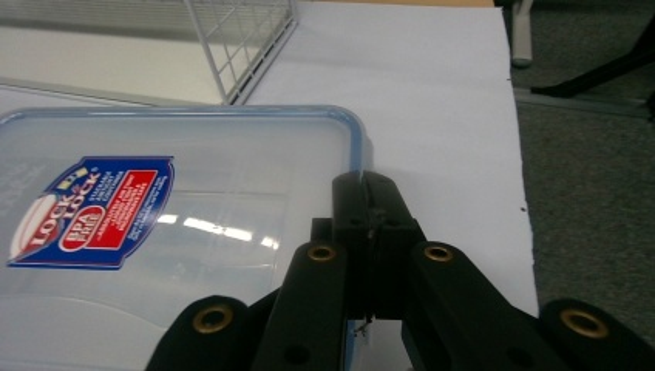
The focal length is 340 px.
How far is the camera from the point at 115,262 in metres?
0.18

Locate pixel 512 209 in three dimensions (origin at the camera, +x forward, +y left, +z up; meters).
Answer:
(0.196, -0.109, -0.014)

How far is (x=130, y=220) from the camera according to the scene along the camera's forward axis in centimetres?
19.2

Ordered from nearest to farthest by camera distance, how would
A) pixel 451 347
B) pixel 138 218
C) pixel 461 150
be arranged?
pixel 451 347 < pixel 138 218 < pixel 461 150

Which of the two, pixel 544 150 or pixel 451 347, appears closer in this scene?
pixel 451 347

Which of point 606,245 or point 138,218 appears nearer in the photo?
point 138,218

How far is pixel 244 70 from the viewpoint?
0.911 ft

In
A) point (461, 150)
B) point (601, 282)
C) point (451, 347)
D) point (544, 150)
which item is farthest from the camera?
point (544, 150)

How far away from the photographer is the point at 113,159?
0.715ft

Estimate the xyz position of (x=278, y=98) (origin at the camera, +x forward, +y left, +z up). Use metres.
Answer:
(0.271, 0.039, 0.070)

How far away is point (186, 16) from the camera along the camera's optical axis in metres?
0.34

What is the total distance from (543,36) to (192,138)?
66.99 inches

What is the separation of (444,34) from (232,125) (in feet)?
0.72

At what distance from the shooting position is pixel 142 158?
0.712ft

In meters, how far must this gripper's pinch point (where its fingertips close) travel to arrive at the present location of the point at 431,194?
0.11

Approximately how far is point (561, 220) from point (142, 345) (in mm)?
1030

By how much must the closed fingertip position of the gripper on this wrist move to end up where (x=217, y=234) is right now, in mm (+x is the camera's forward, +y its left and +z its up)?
(73, 69, -20)

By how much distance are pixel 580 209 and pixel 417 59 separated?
889 mm

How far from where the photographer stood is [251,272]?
0.17m

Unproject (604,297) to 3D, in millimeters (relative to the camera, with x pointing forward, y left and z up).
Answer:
(768, -640, -259)

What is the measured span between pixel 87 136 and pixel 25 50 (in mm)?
188

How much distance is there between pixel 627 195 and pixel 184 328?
1225mm

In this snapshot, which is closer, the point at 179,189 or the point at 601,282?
the point at 179,189

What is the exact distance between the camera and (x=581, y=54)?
4.387 feet

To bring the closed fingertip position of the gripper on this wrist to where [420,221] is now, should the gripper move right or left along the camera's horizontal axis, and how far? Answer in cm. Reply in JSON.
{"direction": "right", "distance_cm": 4.5}

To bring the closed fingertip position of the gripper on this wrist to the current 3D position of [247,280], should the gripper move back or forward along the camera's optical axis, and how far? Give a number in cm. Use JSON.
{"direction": "forward", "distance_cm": 5.7}

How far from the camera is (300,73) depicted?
291 mm
